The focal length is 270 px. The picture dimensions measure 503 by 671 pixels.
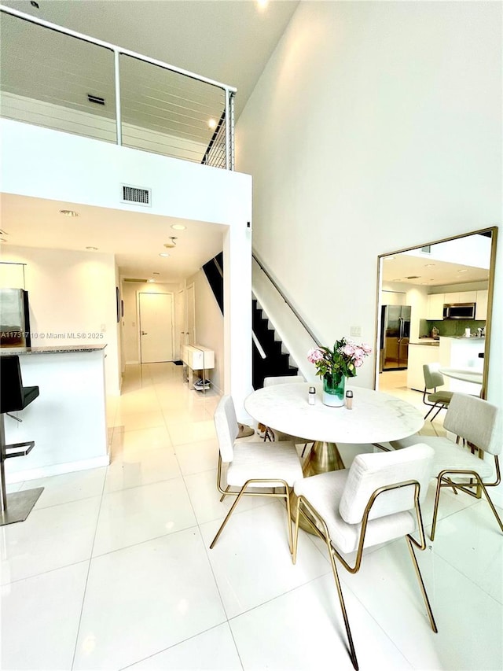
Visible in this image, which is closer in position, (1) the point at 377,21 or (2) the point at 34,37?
(1) the point at 377,21

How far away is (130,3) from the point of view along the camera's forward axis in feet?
11.9

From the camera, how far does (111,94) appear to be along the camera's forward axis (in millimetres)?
4832

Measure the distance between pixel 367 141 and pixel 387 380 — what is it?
98.9 inches

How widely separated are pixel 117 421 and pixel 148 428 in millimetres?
536

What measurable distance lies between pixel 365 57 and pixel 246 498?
4381 mm

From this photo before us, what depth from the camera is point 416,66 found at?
7.72 feet

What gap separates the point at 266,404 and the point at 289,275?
275 cm

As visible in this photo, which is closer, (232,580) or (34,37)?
(232,580)

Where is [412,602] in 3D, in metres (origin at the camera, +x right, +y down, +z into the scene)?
(0.79, 1.30, 1.33)

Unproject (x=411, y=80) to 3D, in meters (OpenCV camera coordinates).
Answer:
(1.41, -2.25, 2.40)

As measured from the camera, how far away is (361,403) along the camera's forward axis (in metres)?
2.01

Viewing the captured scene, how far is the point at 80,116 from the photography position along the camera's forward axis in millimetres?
5031

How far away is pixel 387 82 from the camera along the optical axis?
2619 millimetres

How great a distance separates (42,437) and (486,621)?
3.13 meters

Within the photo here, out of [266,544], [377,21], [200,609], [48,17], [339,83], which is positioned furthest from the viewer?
[48,17]

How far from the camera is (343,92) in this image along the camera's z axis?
3.13 metres

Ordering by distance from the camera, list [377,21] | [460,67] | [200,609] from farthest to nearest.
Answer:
[377,21] → [460,67] → [200,609]

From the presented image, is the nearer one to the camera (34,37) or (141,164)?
(141,164)

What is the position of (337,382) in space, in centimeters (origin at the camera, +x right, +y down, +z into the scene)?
(60, 33, 189)

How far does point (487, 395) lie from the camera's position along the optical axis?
6.66 ft

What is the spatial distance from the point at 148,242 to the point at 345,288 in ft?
8.77

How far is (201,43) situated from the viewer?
13.8ft
